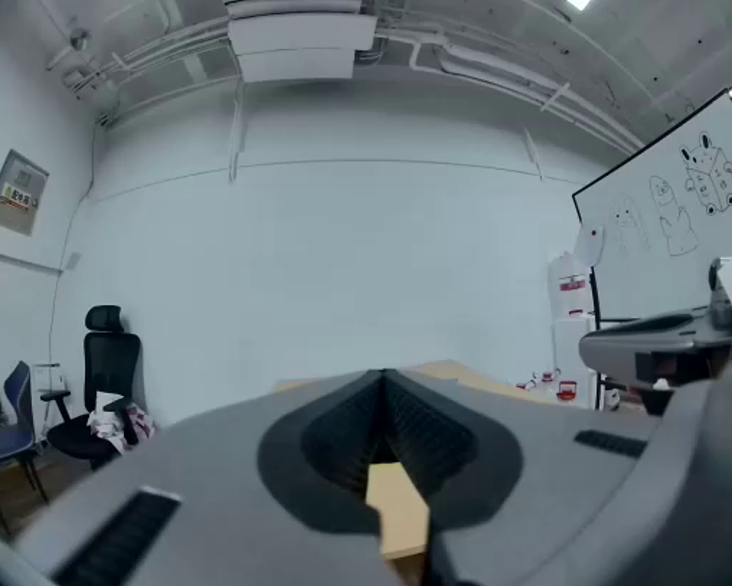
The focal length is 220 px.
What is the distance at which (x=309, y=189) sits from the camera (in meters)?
1.281

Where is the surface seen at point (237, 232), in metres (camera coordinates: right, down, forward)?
(-0.806, -0.358, 1.210)

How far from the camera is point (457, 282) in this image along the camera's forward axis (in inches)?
52.08

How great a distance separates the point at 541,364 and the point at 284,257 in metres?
1.946

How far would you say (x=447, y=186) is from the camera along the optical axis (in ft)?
4.552

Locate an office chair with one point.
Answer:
[103, 383]

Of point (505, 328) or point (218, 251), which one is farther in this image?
point (505, 328)

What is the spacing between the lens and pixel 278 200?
1.254 meters

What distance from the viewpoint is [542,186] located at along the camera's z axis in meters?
1.511

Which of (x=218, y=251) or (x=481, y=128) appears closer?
(x=218, y=251)

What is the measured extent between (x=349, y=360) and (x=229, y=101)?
222.8cm

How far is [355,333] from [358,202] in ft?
2.666

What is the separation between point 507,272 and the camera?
54.00 inches

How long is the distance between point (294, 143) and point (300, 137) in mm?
68

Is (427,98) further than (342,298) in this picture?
Yes

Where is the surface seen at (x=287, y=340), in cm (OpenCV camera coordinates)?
(-44.0, 27.2, 119.2)

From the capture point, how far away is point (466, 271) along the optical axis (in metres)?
1.337

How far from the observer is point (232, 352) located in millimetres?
1151
